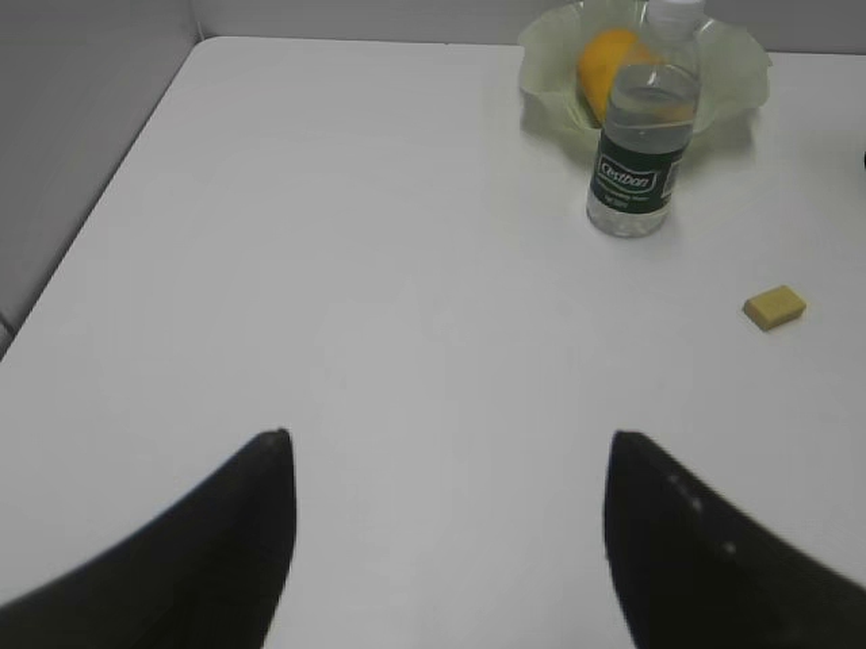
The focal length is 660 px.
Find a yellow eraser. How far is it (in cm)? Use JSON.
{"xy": [780, 304], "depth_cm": 43.4}
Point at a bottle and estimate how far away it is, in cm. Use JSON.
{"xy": [656, 84], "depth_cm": 41.5}
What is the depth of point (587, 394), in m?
0.404
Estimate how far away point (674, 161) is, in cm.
45.1
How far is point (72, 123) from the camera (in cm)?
49.8
